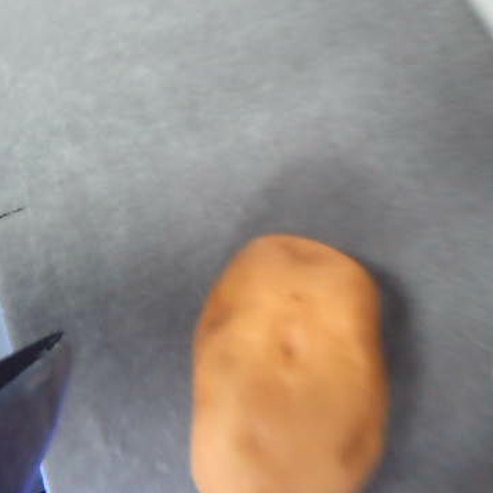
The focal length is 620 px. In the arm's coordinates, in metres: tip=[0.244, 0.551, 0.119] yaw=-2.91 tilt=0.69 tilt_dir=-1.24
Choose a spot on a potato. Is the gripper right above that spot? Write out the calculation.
Potato: pixel (289, 374)
Where the gripper would land: (306, 369)
Offset right in the image ≈ -0.004 m
Offset up in the image ≈ -0.001 m
Image right, in the arm's axes = (cos(yaw), sin(yaw)) = (cos(-2.91), sin(-2.91)) = (-0.973, -0.230)
Image up, in the arm's axes = (-sin(yaw), cos(yaw)) = (0.230, -0.973)
Move = offset right × image right + offset up × image up = -0.004 × (-0.973, -0.230) + (-0.001) × (0.230, -0.973) = (0.004, 0.002) m
New position = tip + move = (0.244, 0.551) + (0.004, 0.002) = (0.248, 0.553) m
Length of the move = √(0.004² + 0.002²) = 0.004 m
Lined up (within 0.02 m)? 0.004 < 0.02, so yes
